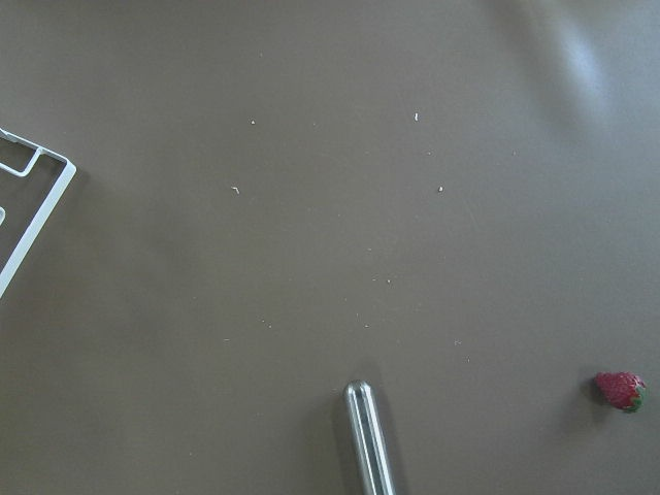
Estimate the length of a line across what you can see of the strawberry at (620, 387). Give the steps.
Real size ~ 2.8 cm
Edge pixels: (620, 372), (620, 408)
Apparent size = 408 - 372 = 36 px
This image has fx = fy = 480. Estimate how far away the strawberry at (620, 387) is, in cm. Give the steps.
Depth = focal length * real size / apparent size = 480 * 2.8 / 36 = 37.3 cm
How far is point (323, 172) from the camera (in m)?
0.411
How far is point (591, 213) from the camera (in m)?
0.435
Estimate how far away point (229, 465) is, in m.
0.350
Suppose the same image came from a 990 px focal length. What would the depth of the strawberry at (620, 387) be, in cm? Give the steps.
Depth = focal length * real size / apparent size = 990 * 2.8 / 36 = 77.0 cm
